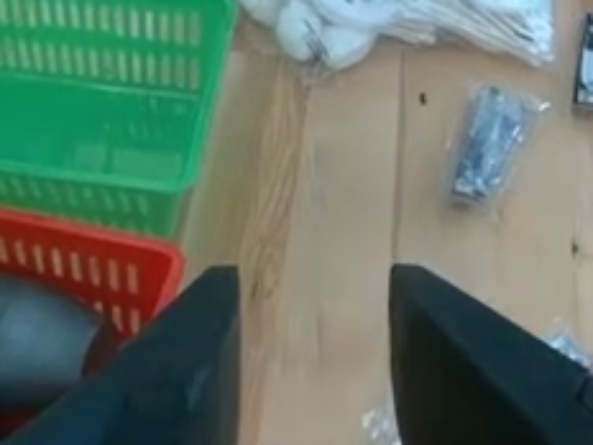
Question: Which is closer: the spot at (210, 351), the spot at (328, 292)?
Options: the spot at (210, 351) | the spot at (328, 292)
Answer: the spot at (210, 351)

Question: Can you see whether the spot at (233, 80) or the spot at (77, 175) is farther from the camera?
Options: the spot at (77, 175) | the spot at (233, 80)
Answer: the spot at (233, 80)

Question: What's the distance to the spot at (116, 95) from the camera position?
Options: 26.5 centimeters | 58.6 centimeters | 39.4 centimeters
Answer: 39.4 centimeters

Question: Determine whether the spot at (438, 170) is located at a distance greater than 20 centimeters from the camera.
Options: No | Yes
Answer: Yes

